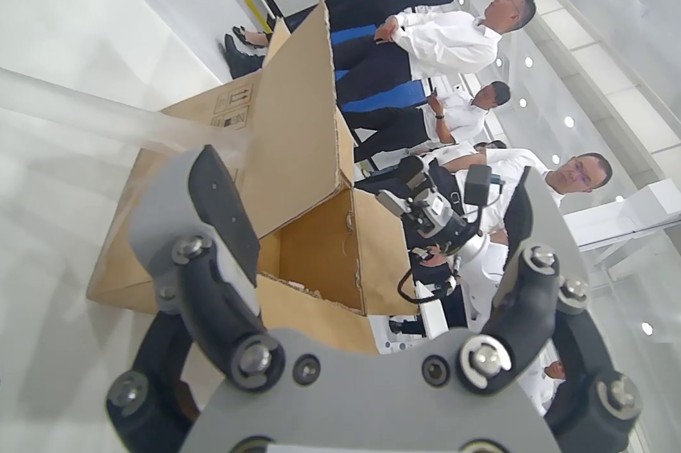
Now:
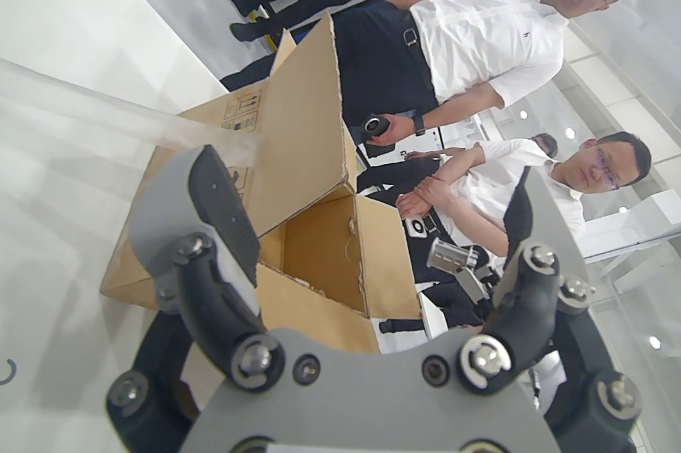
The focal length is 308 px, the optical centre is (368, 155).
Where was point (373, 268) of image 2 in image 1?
[370, 263]
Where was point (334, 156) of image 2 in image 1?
[329, 160]
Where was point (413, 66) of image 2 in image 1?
moved
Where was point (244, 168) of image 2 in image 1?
[234, 168]
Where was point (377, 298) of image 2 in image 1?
[374, 295]
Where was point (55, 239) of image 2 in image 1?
[37, 244]
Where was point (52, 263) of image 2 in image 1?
[35, 269]
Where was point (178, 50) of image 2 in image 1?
[166, 40]
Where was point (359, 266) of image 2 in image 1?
[356, 262]
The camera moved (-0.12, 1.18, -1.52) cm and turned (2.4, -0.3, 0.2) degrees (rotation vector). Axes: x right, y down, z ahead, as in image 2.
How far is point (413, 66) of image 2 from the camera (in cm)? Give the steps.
Same point in image 1: it moved, so can't triangulate
Depth by eye ~ 104.4 cm
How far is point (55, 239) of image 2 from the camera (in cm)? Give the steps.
Same point in image 1: (37, 244)
Lens distortion: too large to triangulate
Depth by eye ~ 25.2 cm
